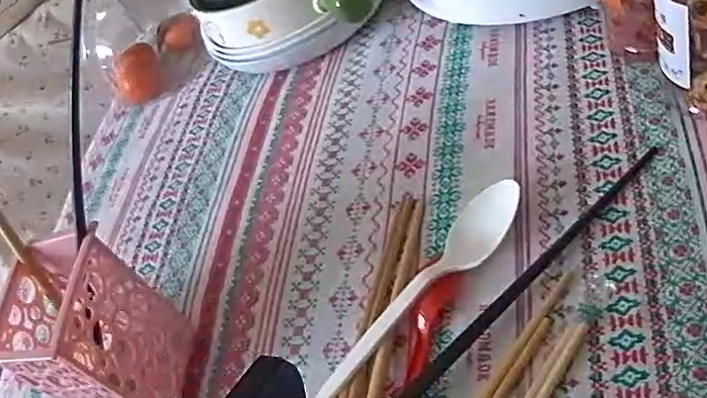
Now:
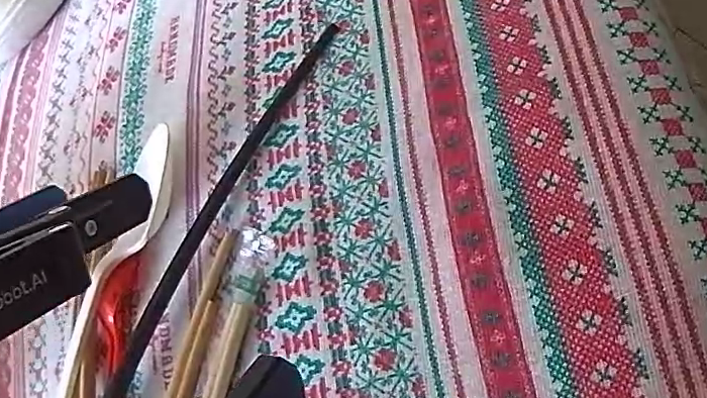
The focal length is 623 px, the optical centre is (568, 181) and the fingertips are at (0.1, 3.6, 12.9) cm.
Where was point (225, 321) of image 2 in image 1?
[558, 335]
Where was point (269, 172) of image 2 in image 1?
[602, 238]
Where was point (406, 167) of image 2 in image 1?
out of view
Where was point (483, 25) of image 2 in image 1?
out of view
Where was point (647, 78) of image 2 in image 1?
out of view
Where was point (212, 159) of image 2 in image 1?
[544, 219]
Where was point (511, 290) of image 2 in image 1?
out of view
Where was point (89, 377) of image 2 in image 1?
[386, 360]
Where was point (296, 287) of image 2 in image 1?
[629, 319]
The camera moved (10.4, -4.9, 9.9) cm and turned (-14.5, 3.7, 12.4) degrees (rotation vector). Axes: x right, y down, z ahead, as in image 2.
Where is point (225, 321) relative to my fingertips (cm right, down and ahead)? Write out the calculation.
Same point in image 1: (558, 335)
Lens distortion: too large to triangulate
Depth by eye ~ 19.2 cm
Right of the camera ~ -12.1 cm
Down from the camera ~ 5.0 cm
From the fingertips = (right, down, depth) - fingertips = (-12.1, 5.0, 19.2) - (0.1, 3.6, 12.9) = (-12.2, 1.4, 6.3) cm
Between the fingers? no
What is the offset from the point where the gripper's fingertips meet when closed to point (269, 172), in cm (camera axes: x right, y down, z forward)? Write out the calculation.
Same point in image 1: (602, 238)
Lens distortion: too large to triangulate
Depth by eye ~ 21.1 cm
Right of the camera ~ -11.1 cm
Down from the camera ~ -0.3 cm
From the fingertips = (right, down, depth) - fingertips = (-11.1, -0.3, 21.1) - (0.1, 3.6, 12.9) = (-11.2, -3.9, 8.2) cm
Between the fingers? no
